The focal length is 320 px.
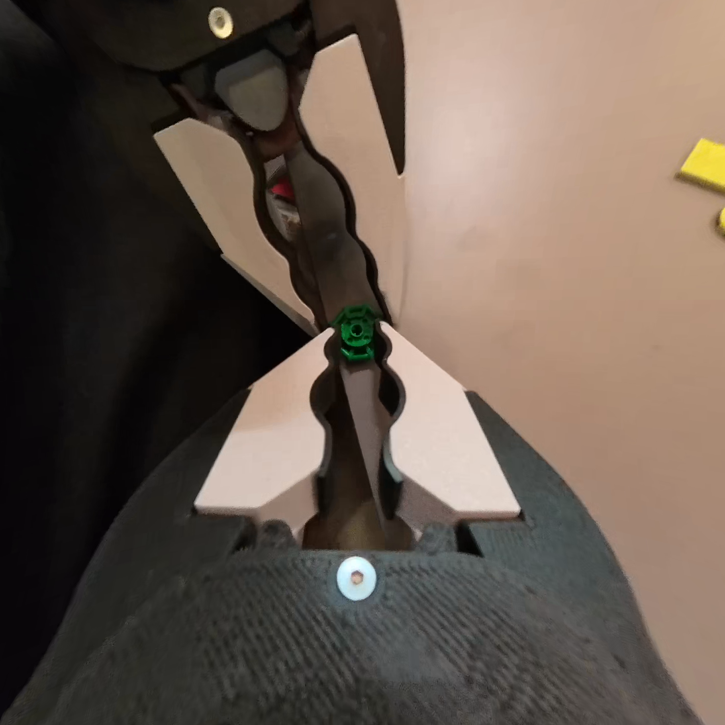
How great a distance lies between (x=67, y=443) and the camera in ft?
0.378

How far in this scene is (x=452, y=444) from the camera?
0.078 meters

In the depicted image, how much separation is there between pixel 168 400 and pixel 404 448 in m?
0.112

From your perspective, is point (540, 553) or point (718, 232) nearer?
point (540, 553)

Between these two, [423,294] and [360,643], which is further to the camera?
[423,294]

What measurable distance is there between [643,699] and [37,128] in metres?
0.224

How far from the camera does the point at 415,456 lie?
75mm

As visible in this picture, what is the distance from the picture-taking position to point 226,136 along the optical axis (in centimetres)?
10.2

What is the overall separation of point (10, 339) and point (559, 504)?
16.8 cm

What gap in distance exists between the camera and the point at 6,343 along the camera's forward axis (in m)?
0.106

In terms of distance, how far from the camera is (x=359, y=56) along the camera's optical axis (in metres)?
0.096

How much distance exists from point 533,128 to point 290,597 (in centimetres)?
21.0

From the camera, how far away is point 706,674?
4.81 inches

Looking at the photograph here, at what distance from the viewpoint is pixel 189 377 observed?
0.472 feet

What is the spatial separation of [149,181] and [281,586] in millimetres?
126

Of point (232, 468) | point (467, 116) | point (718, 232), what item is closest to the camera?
point (232, 468)

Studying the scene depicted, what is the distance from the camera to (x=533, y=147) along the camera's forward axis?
15.7cm

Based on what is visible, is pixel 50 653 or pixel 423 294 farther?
pixel 423 294

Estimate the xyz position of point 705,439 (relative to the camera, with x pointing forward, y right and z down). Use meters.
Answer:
(0.130, 0.137, 0.031)

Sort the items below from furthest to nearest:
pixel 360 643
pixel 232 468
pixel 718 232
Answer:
pixel 718 232 > pixel 232 468 > pixel 360 643

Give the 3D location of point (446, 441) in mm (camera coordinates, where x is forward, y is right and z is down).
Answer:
(79, 20, 19)

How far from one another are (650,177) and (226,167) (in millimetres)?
182

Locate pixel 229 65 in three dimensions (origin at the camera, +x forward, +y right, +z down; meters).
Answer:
(0.103, -0.043, -0.097)
